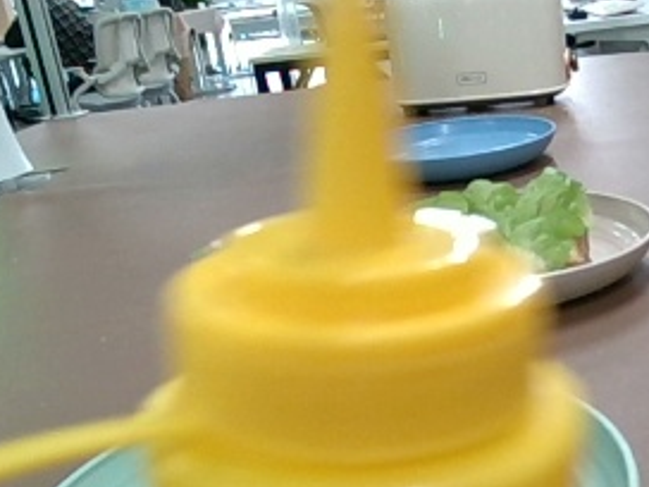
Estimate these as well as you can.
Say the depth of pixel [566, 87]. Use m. 1.196 meters
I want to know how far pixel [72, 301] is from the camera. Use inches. 25.5 inches
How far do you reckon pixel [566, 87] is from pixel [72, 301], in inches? 30.3 inches
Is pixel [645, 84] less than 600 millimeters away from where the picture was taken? Nope
